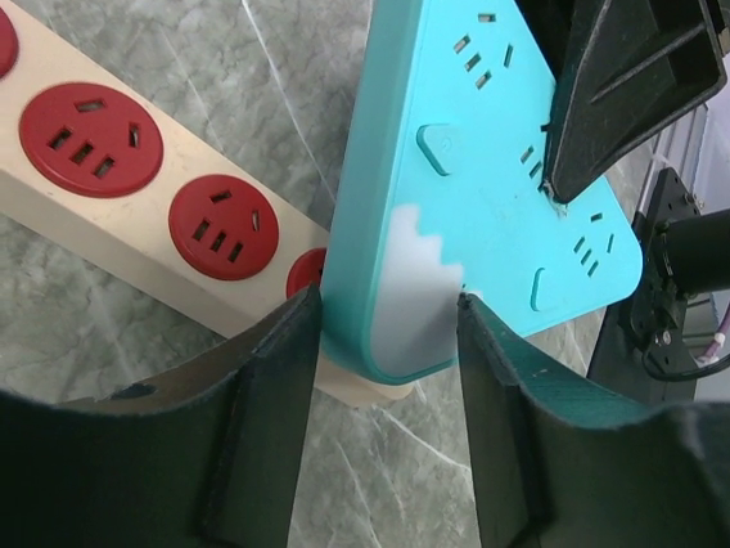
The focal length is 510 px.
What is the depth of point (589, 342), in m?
0.337
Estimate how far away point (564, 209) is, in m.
0.178
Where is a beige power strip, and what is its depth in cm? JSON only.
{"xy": [118, 233], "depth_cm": 14.4}
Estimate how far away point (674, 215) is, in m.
0.449
